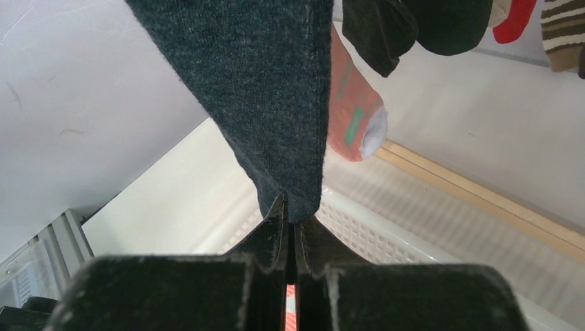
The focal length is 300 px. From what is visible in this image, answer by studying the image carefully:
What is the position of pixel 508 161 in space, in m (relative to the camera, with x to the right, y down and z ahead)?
(0.283, -0.005, 0.389)

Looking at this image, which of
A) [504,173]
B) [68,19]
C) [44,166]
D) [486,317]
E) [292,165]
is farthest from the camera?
[44,166]

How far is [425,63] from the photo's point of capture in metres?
0.545

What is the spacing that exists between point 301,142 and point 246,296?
6.1cm

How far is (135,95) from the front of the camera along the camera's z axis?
0.581 m

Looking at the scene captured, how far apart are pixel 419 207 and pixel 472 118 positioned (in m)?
0.174

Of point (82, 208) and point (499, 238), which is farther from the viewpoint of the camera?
point (82, 208)

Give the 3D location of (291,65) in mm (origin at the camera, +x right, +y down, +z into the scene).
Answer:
(-1, -25, 75)

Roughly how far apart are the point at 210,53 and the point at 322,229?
6.3cm

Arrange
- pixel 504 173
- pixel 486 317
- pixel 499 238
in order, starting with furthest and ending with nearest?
pixel 504 173 > pixel 499 238 > pixel 486 317

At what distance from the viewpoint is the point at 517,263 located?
0.320m

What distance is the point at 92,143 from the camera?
0.566 meters

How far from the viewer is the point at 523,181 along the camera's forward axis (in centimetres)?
36.9

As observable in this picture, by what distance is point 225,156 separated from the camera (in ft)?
1.803

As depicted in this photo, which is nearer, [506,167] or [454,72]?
[506,167]

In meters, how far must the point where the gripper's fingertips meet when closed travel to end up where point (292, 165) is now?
0.056

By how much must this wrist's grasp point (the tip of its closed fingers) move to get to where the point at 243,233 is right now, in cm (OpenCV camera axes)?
(-5.8, 6.1, 19.3)

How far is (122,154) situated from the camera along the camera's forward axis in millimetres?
614

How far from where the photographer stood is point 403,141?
0.459 metres

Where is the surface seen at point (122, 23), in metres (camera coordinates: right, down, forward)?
(-0.301, -0.249, 0.514)

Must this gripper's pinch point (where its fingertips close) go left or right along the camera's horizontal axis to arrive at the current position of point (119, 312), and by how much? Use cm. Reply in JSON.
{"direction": "left", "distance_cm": 1.6}

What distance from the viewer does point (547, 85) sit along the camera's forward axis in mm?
441

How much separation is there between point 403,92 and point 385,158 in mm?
150

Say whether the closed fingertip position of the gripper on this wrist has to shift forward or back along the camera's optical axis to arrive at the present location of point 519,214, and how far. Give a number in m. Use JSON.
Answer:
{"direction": "forward", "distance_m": 0.175}

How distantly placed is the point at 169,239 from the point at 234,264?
1.624 ft

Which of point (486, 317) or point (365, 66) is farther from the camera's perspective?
point (365, 66)

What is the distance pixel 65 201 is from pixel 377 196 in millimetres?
590
